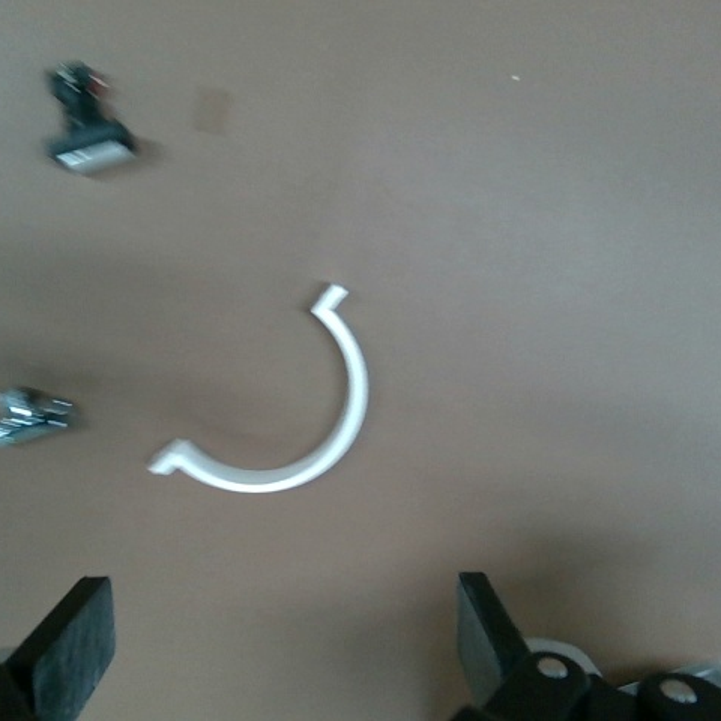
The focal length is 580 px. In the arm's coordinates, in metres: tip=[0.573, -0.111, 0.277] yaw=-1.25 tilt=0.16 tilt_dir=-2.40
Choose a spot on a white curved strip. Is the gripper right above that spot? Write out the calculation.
White curved strip: at (181, 457)
Where the gripper would land: (285, 362)
Gap right in the image ≈ -0.081 m
Gap up in the image ≈ -0.067 m
Image right, in the arm's axes = (cos(yaw), sin(yaw)) = (cos(-1.25), sin(-1.25)) = (0.315, -0.949)
Image up, in the arm's axes = (-sin(yaw), cos(yaw)) = (0.949, 0.315)
Move = gap right × image right + gap up × image up = -0.081 × (0.315, -0.949) + (-0.067) × (0.949, 0.315) = (-0.089, 0.056) m
Goal = tip + move = (0.573, -0.111) + (-0.089, 0.056) = (0.484, -0.055) m
Distance to move = √((-0.089)² + 0.056²) = 0.105 m
Lined up (within 0.02 m)? 0.105 ≥ 0.02, so no
